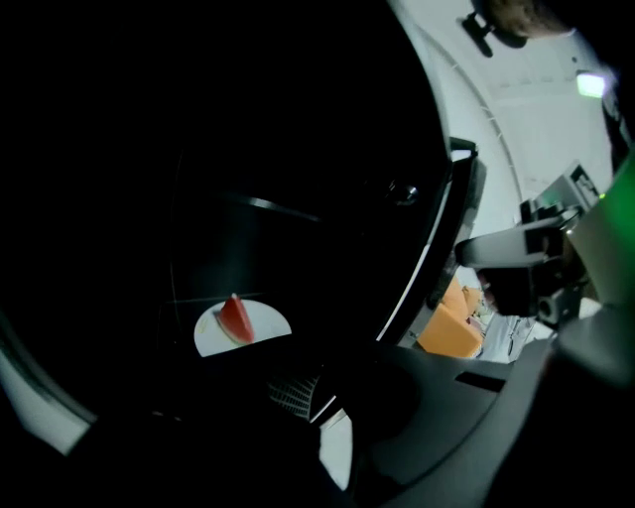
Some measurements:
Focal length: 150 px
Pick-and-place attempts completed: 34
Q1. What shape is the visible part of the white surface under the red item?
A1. The visible part is roughly a half circle.

Q2. Tell me the distance from the camera to the red watermelon slice at (235, 318).
A2. 18.5 cm.

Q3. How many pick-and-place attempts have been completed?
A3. 34 attempts

Q4. Length of the straight line joining pixel (396, 357) and the red watermelon slice at (235, 318)?
A4. 20.4 cm.

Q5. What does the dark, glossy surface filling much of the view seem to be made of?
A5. Dark glass or shiny plastic.

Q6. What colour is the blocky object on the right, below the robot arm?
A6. It is orange.

